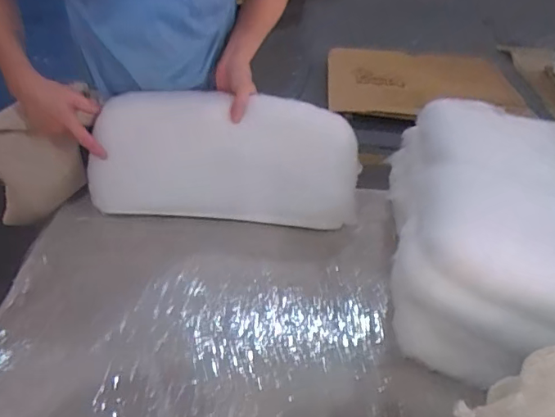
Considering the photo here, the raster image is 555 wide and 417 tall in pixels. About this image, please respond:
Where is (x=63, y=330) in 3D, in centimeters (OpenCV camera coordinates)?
(-31.8, 18.1, 72.8)

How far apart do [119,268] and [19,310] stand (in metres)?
0.161

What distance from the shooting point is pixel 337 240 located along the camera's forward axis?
90.2 cm

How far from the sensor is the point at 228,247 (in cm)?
90.9

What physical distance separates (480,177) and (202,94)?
0.482 meters

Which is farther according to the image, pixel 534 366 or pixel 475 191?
pixel 475 191

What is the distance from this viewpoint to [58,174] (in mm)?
902

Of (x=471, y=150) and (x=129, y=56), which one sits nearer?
(x=471, y=150)

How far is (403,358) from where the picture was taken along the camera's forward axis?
712 mm

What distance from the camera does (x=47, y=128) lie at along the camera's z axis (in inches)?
32.98

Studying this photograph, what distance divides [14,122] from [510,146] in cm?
80.5

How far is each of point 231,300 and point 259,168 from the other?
265 millimetres

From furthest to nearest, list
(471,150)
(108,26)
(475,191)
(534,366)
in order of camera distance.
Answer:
1. (108,26)
2. (471,150)
3. (475,191)
4. (534,366)

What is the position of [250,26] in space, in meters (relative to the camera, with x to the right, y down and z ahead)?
(-0.049, -0.332, 0.920)

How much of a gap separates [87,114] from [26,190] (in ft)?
0.665

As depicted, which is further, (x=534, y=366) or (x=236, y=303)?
(x=236, y=303)

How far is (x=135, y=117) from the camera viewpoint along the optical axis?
872mm

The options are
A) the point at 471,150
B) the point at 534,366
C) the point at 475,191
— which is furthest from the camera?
the point at 471,150

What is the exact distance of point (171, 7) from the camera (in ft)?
2.709

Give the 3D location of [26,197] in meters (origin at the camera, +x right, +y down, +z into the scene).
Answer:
(-0.484, -0.020, 0.942)

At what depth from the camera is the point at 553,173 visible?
28.75 inches

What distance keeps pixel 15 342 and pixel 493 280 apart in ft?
2.103

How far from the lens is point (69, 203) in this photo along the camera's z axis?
0.939 metres
